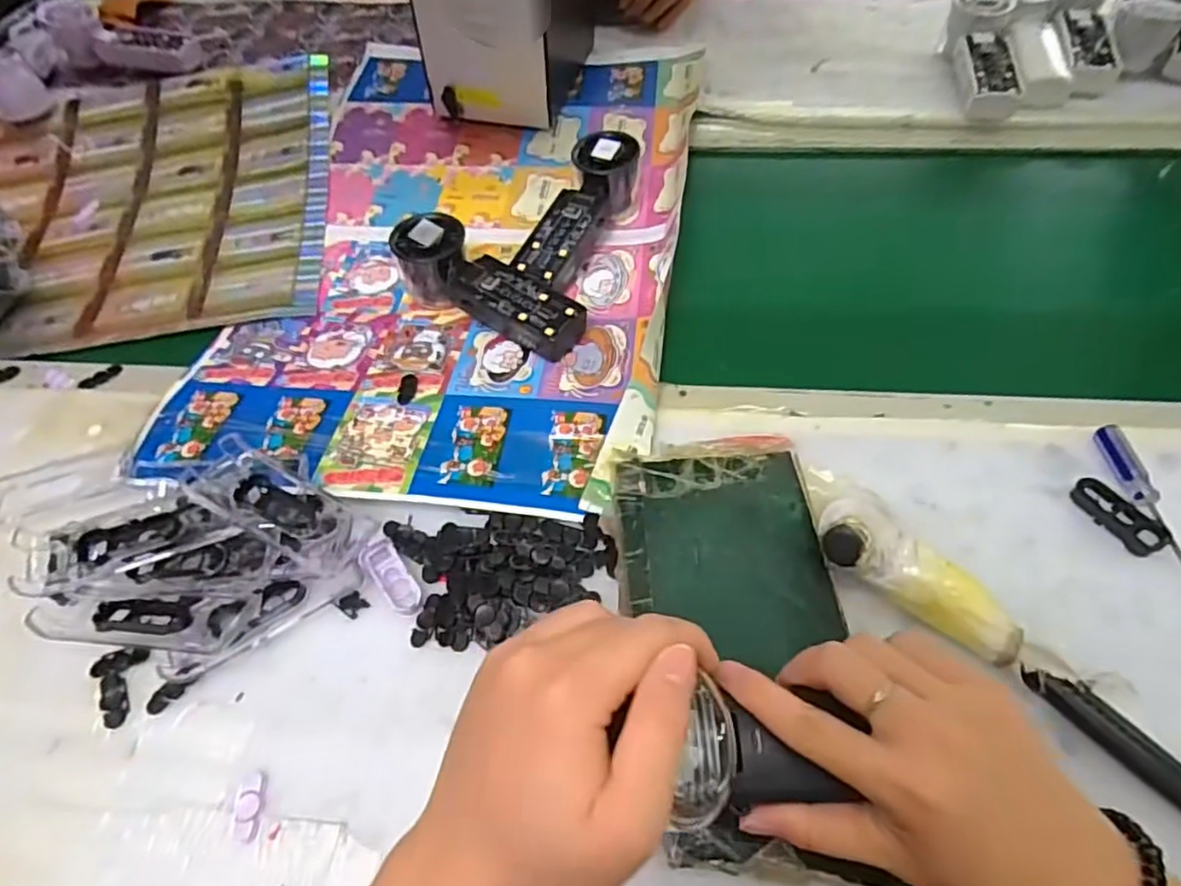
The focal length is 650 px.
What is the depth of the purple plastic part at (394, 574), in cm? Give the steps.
Edge pixels: (368, 542), (415, 613)
Real size ≈ 4.9 cm
Apparent size = sqrt((415 - 368)^2 + (613 - 542)^2) = 85 px
Depth = focal length * real size / apparent size = 650 * 4.9 / 85 = 37.5 cm
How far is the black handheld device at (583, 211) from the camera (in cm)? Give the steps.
Edge pixels: (626, 132), (544, 282)
Real size ≈ 13.9 cm
Apparent size = sqrt((626 - 544)^2 + (282 - 132)^2) = 171 px
Depth = focal length * real size / apparent size = 650 * 13.9 / 171 = 52.8 cm
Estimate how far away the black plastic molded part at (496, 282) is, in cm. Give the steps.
Edge pixels: (394, 228), (573, 350)
Real size ≈ 16.5 cm
Apparent size = sqrt((573 - 394)^2 + (350 - 228)^2) = 217 px
Depth = focal length * real size / apparent size = 650 * 16.5 / 217 = 49.4 cm
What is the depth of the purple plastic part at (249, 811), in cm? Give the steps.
Edge pixels: (259, 770), (240, 842)
Real size ≈ 3.6 cm
Apparent size = sqrt((259 - 240)^2 + (842 - 770)^2) = 74 px
Depth = focal length * real size / apparent size = 650 * 3.6 / 74 = 31.6 cm
